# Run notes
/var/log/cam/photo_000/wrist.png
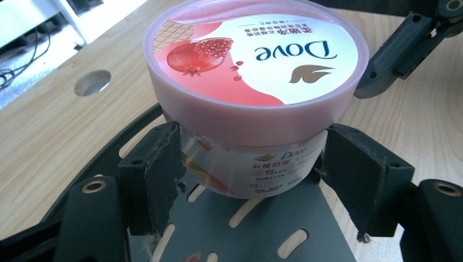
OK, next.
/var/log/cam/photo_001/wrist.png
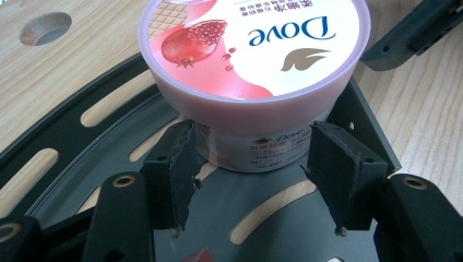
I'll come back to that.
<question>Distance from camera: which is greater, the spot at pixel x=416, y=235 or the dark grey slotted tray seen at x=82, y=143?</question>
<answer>The dark grey slotted tray seen at x=82, y=143</answer>
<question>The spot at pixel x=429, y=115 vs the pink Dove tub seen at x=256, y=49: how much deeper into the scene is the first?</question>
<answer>0.061 meters</answer>
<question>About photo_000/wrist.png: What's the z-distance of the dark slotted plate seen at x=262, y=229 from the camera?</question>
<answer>0.173 meters</answer>
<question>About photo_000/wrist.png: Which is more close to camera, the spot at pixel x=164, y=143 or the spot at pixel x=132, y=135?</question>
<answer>The spot at pixel x=164, y=143</answer>
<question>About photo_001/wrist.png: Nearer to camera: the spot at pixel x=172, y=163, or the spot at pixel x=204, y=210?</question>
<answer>The spot at pixel x=172, y=163</answer>
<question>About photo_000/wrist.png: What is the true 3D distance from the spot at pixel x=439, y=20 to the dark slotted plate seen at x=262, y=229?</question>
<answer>0.154 meters</answer>
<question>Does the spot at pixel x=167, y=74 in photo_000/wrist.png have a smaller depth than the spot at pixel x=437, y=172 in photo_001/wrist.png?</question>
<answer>Yes</answer>
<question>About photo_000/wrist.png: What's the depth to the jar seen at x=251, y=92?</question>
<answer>0.072 meters</answer>
